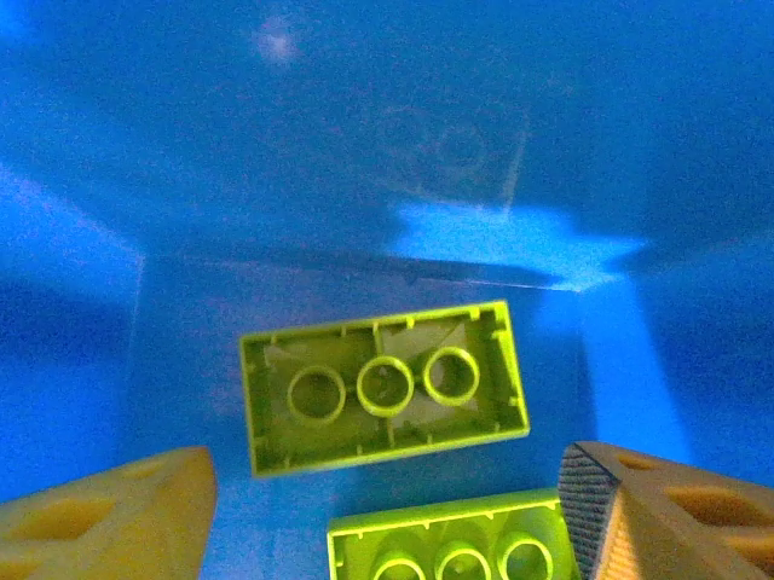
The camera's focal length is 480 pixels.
From the wrist camera view, how far is the lime-green lego near [402, 386] from the fingertips (inches)? Round it. -> Approximately 1 inch
